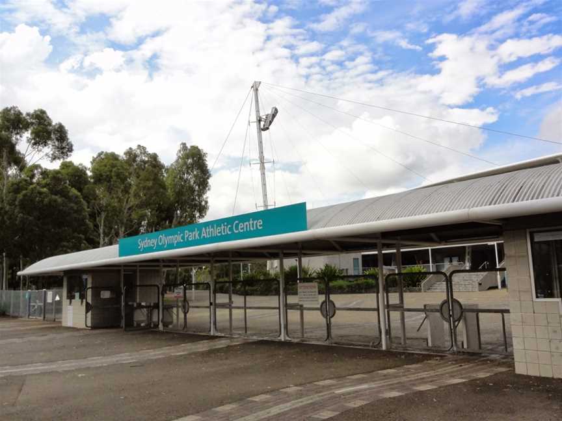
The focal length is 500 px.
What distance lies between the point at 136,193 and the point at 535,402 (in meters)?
39.6

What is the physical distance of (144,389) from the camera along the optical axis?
8156 mm

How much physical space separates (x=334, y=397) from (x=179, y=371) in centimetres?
387

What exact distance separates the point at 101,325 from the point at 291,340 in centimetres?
1036

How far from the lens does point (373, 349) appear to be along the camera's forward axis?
11.1m

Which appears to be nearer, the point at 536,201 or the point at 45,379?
the point at 536,201

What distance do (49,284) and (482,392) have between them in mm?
43783

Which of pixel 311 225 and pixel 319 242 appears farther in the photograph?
pixel 319 242

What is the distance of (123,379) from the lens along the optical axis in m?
9.16

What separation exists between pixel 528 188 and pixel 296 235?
4581 mm

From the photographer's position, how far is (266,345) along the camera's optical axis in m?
12.7

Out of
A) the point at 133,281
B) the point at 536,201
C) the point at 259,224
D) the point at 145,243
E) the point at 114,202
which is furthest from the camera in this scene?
the point at 114,202

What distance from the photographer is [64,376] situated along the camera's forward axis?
383 inches

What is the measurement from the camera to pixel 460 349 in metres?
10.2

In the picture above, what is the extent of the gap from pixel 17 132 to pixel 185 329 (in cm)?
2462

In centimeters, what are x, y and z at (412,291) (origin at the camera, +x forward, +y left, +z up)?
(2938, -763, -472)

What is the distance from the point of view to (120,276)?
20.9m

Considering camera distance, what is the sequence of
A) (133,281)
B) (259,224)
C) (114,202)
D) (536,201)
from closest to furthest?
(536,201), (259,224), (133,281), (114,202)

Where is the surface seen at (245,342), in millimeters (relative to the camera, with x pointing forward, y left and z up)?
(13445, 945, -3528)

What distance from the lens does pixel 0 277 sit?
124 feet

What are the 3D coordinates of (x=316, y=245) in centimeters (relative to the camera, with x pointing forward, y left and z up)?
(1411, -99, -99)

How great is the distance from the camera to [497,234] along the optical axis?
11.4m
